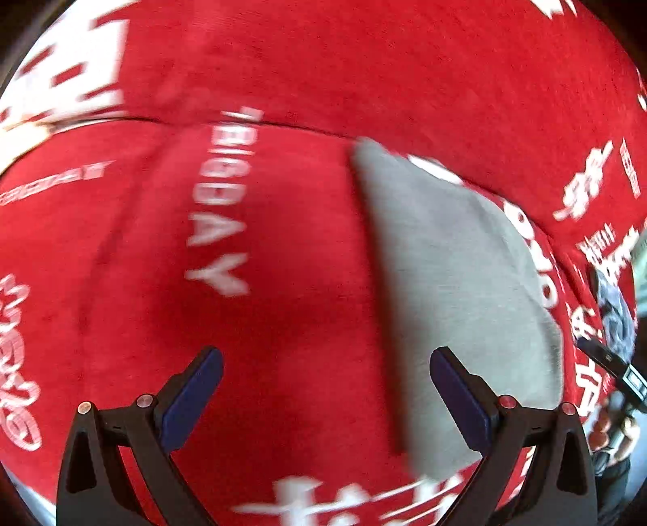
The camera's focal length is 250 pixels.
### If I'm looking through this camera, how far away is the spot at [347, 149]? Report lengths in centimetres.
24.8 cm from the camera.

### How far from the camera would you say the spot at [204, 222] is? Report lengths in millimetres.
The camera is 179 mm from the spot at [204, 222].

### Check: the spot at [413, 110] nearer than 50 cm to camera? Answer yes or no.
yes

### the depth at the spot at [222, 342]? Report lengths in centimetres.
Around 15.0 cm.

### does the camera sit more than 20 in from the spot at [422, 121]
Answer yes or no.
no

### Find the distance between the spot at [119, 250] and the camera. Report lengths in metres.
I'd say 0.166 m.

